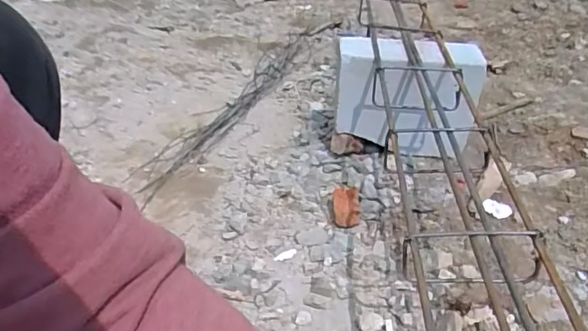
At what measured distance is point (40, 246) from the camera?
0.212m

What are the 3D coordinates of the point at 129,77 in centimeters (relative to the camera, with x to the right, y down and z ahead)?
(-39.7, -21.2, 130.6)

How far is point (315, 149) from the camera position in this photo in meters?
1.024

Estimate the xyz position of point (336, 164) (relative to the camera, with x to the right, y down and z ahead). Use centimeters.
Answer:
(8.4, -0.2, 98.1)

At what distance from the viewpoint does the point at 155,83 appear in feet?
4.198

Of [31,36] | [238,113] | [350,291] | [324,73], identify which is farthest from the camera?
[324,73]

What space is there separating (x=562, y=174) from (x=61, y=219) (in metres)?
0.940

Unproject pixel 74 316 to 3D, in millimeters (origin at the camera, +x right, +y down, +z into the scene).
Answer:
(-92, 64, 219)

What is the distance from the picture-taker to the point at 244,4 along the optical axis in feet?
6.658

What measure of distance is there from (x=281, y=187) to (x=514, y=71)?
83.7 centimetres

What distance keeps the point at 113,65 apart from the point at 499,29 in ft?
4.055

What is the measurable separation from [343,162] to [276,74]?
49.0 centimetres

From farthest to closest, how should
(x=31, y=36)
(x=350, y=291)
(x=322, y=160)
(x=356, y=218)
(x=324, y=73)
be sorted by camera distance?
(x=324, y=73), (x=322, y=160), (x=356, y=218), (x=350, y=291), (x=31, y=36)

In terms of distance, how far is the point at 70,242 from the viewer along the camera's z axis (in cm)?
22.1

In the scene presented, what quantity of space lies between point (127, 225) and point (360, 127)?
2.483ft

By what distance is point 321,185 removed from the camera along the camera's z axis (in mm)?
923

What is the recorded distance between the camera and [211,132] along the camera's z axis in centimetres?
108.1

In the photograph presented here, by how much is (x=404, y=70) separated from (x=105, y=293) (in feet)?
2.337

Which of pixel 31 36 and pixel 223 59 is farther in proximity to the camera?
pixel 223 59

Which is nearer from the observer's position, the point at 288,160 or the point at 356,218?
the point at 356,218

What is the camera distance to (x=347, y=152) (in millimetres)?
995

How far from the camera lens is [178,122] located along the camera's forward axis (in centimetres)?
113.1

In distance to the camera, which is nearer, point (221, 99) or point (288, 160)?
point (288, 160)
